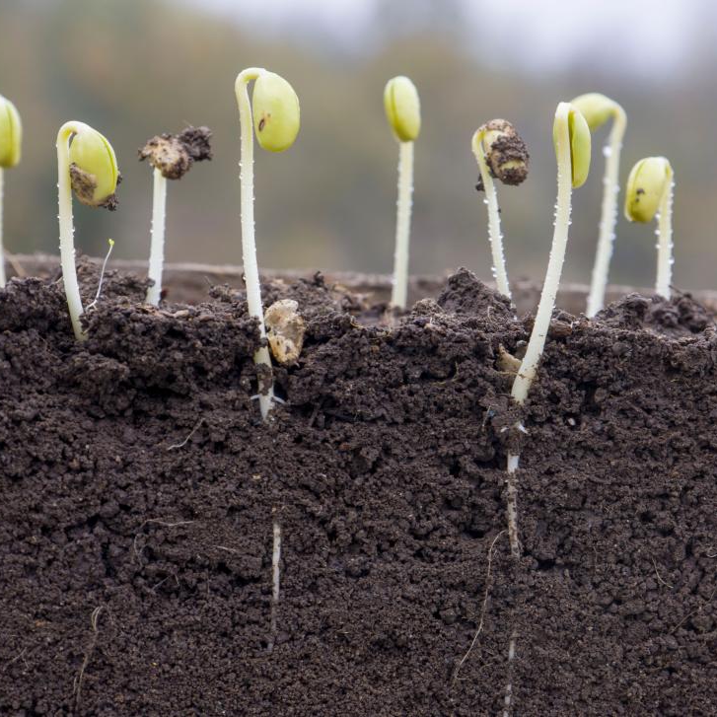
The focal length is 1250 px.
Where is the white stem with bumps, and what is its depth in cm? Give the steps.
Position in the image: (249, 232)
Edge pixels: (242, 74), (264, 416)
Apparent size = sqrt((264 - 242)^2 + (416 - 74)^2) = 343 px
Physical size: about 5.1 cm
Distance = focal length * physical size / apparent size = 1250 * 5.1 / 343 = 18.6 cm
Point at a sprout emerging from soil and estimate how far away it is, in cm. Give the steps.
Position in the image: (565, 182)
Edge pixels: (514, 553), (575, 108)
Apparent size = sqrt((575 - 514)^2 + (553 - 108)^2) = 449 px
Physical size: about 6.6 cm
Distance = focal length * physical size / apparent size = 1250 * 6.6 / 449 = 18.4 cm
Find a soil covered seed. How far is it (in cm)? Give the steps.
Position in the image: (178, 151)
Edge pixels: (140, 160), (209, 141)
Apparent size = sqrt((209 - 140)^2 + (160 - 141)^2) = 72 px
Physical size: about 1.2 cm
Distance = focal length * physical size / apparent size = 1250 * 1.2 / 72 = 20.8 cm
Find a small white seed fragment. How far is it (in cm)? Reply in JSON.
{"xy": [285, 330], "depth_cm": 18.5}
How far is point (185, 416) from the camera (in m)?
0.185
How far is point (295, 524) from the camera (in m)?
0.186
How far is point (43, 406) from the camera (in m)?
0.182
